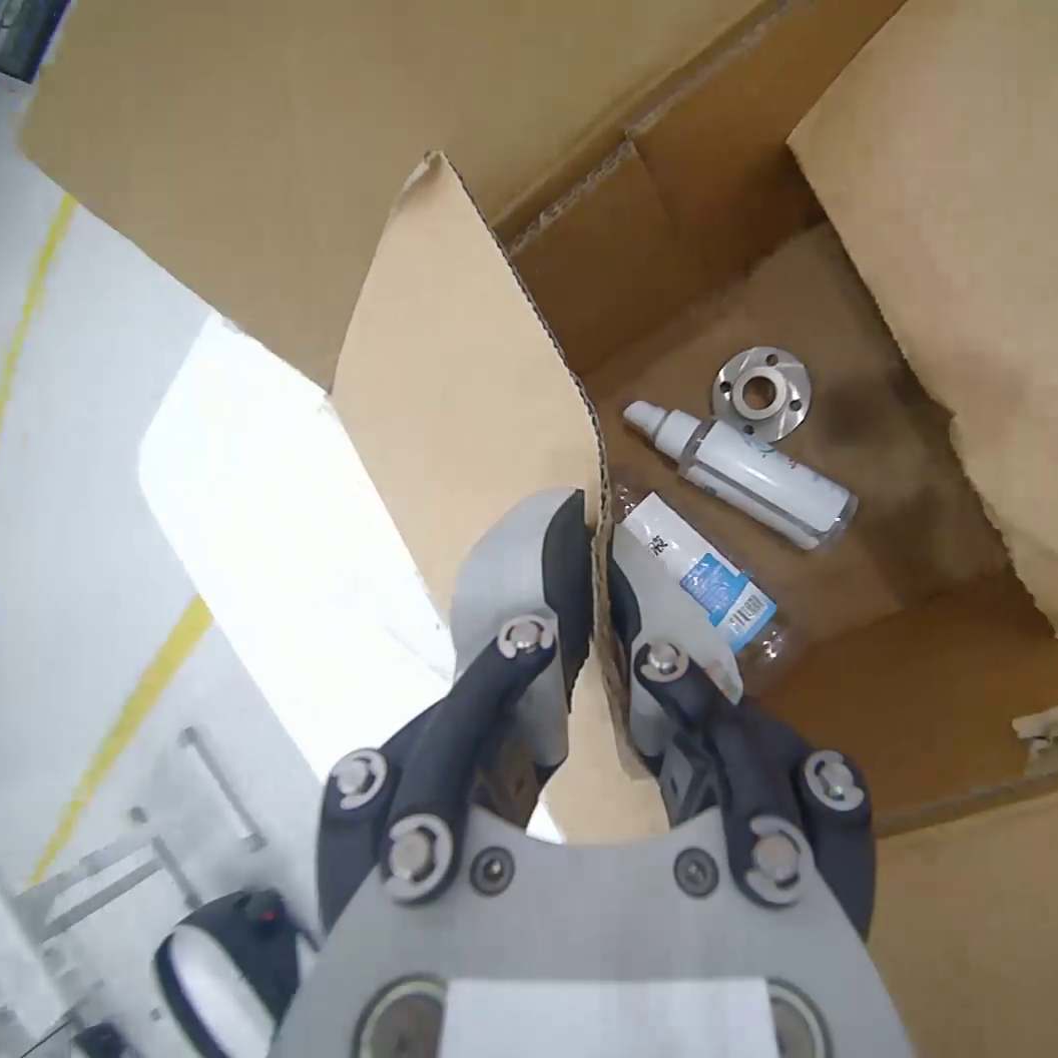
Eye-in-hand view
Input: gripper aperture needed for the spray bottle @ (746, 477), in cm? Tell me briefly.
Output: Width-wise, the spray bottle @ (746, 477) comes in at 4cm.
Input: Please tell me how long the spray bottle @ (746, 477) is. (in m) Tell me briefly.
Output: The real-world length of the spray bottle @ (746, 477) comes to approximately 0.14m.
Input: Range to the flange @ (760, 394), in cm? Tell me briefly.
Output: The camera is separated from the flange @ (760, 394) by 27cm.
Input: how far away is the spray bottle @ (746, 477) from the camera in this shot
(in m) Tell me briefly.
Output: From the viewpoint of this photo, the spray bottle @ (746, 477) is 0.27m away.
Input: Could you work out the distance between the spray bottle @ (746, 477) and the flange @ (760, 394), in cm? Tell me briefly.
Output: The spray bottle @ (746, 477) and the flange @ (760, 394) are 5cm apart.
